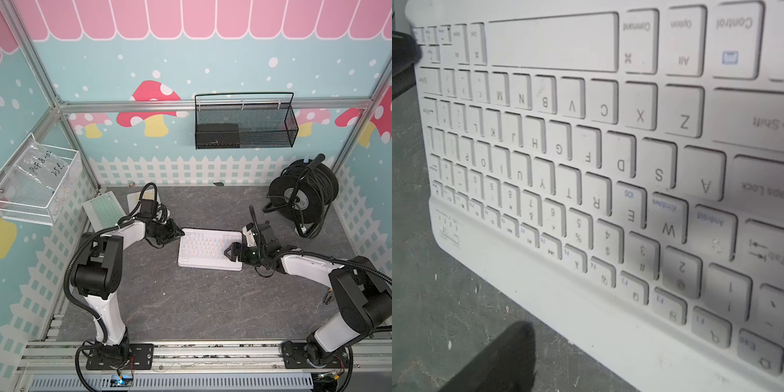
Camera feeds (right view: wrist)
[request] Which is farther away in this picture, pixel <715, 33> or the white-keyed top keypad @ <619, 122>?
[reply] white-keyed top keypad @ <619, 122>
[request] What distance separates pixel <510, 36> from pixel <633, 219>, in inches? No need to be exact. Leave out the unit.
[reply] 4
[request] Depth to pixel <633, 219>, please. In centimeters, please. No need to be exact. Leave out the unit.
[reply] 12
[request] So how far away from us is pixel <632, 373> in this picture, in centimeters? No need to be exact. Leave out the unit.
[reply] 14
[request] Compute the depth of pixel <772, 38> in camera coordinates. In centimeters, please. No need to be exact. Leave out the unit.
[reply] 7
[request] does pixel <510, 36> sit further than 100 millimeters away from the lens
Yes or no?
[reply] yes
